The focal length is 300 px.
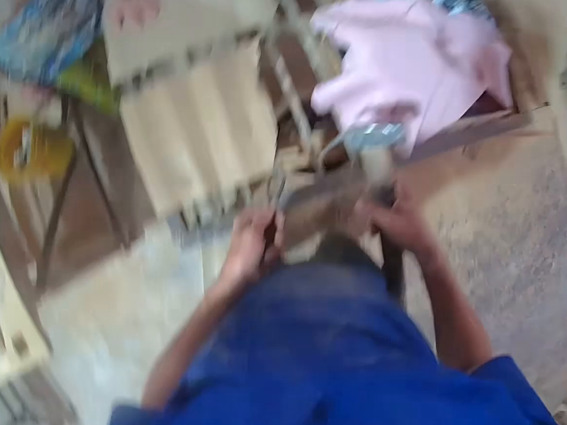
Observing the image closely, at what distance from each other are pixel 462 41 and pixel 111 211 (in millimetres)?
1479

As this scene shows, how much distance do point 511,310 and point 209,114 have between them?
1.94m

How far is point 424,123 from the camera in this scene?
46.2cm

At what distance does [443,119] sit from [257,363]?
505mm

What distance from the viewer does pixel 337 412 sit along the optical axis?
0.18 metres

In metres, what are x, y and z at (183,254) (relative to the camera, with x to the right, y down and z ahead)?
(-0.460, 0.189, 1.327)

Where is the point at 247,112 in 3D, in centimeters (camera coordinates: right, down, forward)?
(-8.1, -21.9, 62.9)

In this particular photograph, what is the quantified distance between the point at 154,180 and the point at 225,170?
0.17 meters

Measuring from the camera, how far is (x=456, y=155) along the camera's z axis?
1.33m

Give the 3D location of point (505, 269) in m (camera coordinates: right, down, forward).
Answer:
(1.283, 0.309, 1.376)

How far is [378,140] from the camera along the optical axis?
36.8 centimetres

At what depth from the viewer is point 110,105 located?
1.06m

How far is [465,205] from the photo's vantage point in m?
1.35

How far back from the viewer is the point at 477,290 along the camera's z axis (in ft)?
4.58

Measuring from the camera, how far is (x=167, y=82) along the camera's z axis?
2.060ft

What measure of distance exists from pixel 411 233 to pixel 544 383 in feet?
9.91

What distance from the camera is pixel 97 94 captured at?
0.92 m
